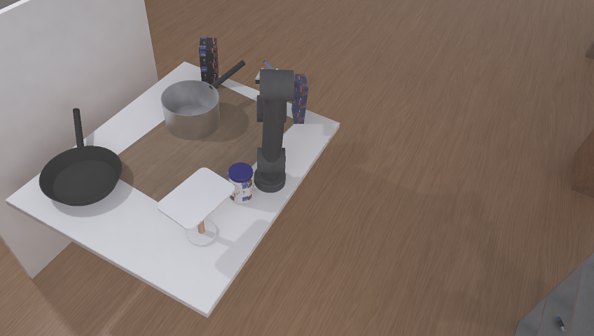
The depth of the box near (300, 98) is 1.59 metres.
Comparing the surface at (99, 236) with the pot near (193, 103), the nearer to the camera is the surface at (99, 236).
The surface at (274, 164) lies at roughly 1.36 metres from the camera.
The distance from the camera to the pan near (80, 172) comes out to 1.42 metres.
Straight-line distance, the pan near (80, 172) to the box near (300, 98): 0.77 metres.
The depth of the surface at (235, 199) is 1.38 metres.
The surface at (493, 167) is at a depth of 2.53 metres.
Checking the surface at (580, 250) against the surface at (106, 187), the farther from the camera turns out to be the surface at (580, 250).
